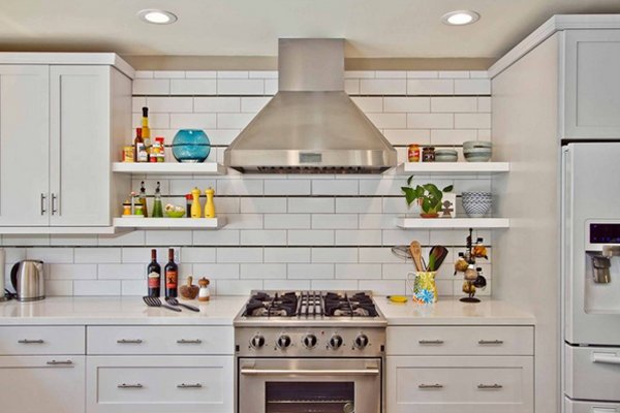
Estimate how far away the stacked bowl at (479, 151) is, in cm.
292.2
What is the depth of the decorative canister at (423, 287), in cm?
288.5
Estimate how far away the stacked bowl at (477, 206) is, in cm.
296.1
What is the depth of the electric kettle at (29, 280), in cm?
293.2
